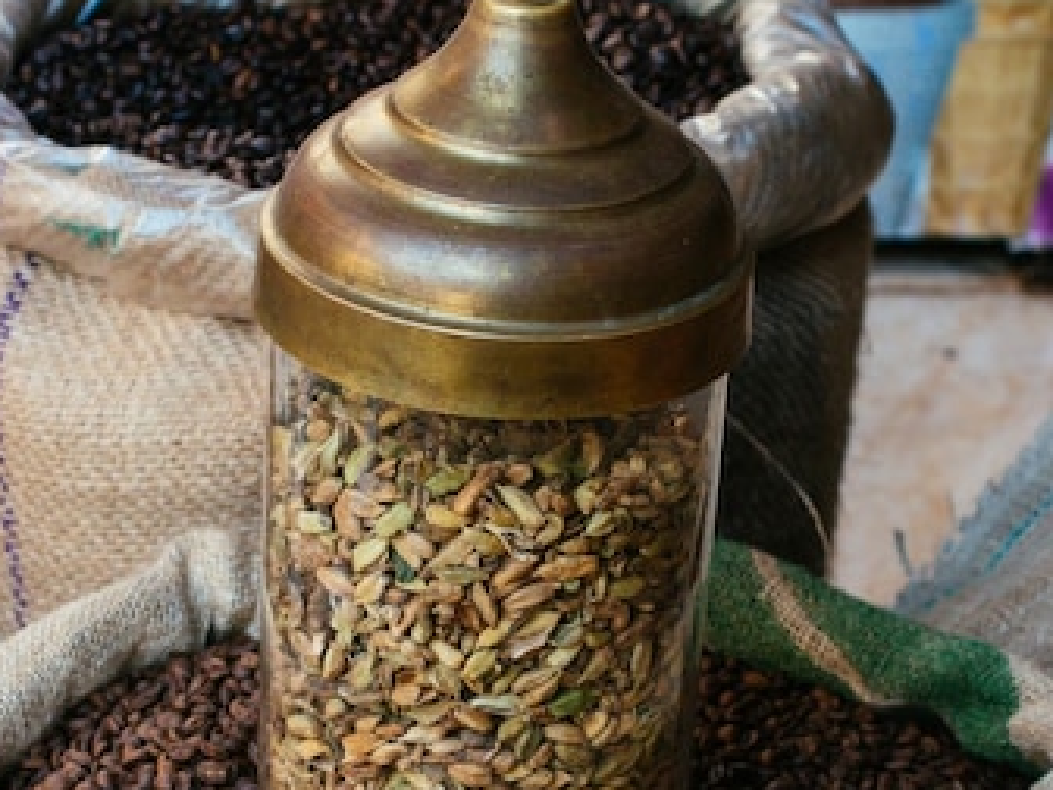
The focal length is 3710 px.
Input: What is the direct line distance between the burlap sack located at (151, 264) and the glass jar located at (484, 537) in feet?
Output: 1.3 feet.
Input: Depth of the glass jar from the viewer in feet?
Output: 4.0 feet.
